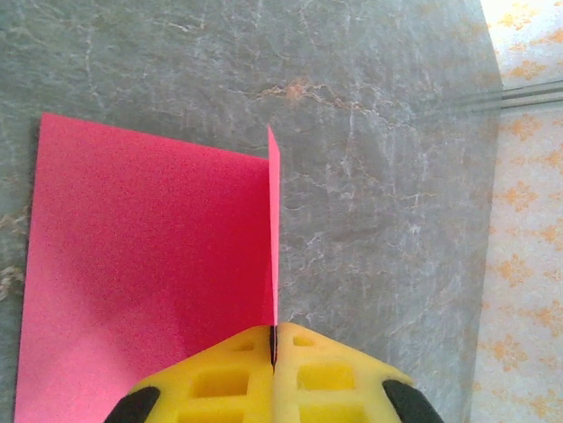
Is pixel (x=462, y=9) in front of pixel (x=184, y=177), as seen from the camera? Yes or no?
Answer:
no
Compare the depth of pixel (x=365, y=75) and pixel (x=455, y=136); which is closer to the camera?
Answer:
pixel (x=365, y=75)
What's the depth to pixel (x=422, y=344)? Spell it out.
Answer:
thirty-seven centimetres
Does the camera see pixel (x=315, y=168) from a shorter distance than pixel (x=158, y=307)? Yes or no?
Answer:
no
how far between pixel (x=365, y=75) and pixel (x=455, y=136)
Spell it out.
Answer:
twenty-four centimetres
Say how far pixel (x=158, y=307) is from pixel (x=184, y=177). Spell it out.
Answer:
five centimetres
